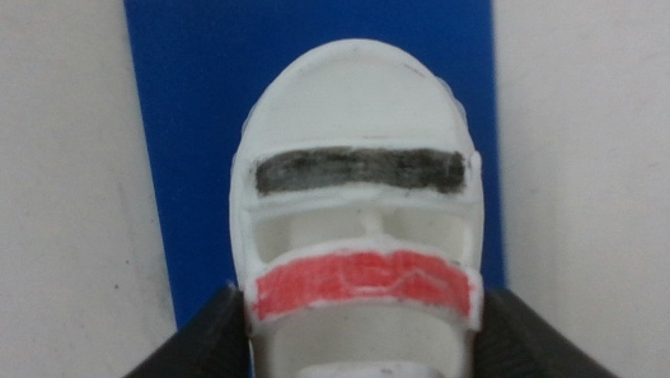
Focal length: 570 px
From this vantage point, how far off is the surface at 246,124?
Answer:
6.1 inches
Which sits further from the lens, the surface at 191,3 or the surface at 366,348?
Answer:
The surface at 191,3
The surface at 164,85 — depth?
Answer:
6.0 inches
